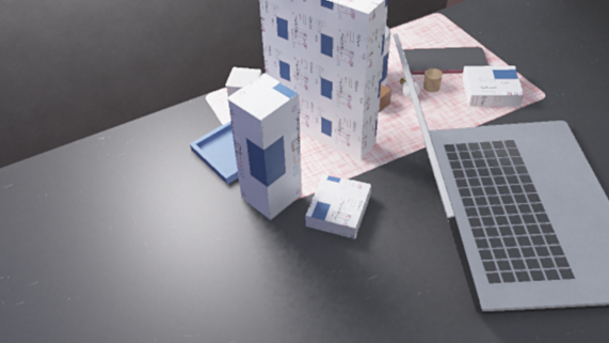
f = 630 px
How far does the camera sit from the box at [492, 87], in inches?
Answer:
~44.4 inches
How far does the camera sit from the cylinder at [432, 80], in inches?
Answer:
~45.0 inches
How far does the camera sit from the spot at [558, 161], in inches?
Answer:
~40.3 inches
How far does the camera sit from the spot at [212, 320], in inches?
Answer:
~33.6 inches
How far does the camera sit from the spot at [485, 105], in inches?
Answer:
~44.5 inches
How far does the camera sit from the spot at [535, 183], in inches?
Answer:
~39.2 inches
Quick one: the spot at [348, 159] nearer the lens than the spot at [483, 260]? Return a boolean.
Answer:
false
